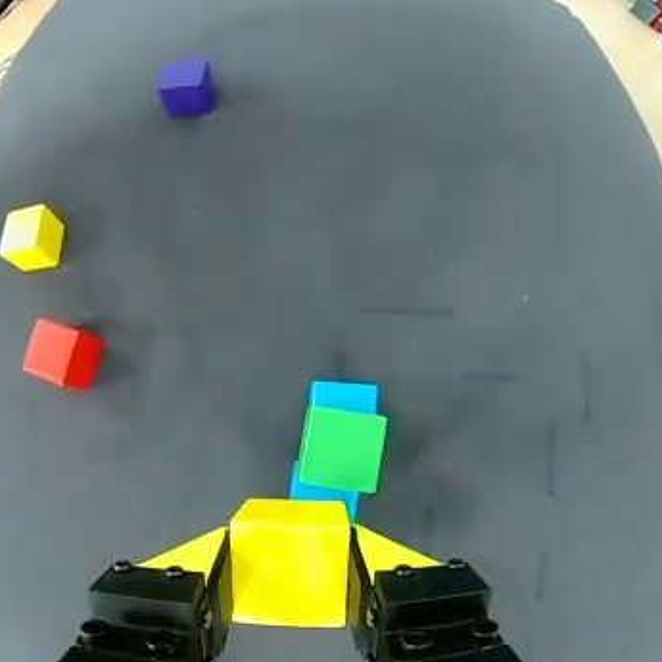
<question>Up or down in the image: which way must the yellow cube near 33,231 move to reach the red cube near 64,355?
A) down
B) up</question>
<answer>A</answer>
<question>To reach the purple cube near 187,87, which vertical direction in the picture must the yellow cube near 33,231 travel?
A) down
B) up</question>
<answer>B</answer>
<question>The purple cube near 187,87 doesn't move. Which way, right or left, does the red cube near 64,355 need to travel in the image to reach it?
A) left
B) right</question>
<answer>B</answer>
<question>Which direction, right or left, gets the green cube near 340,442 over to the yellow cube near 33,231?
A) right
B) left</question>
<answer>B</answer>
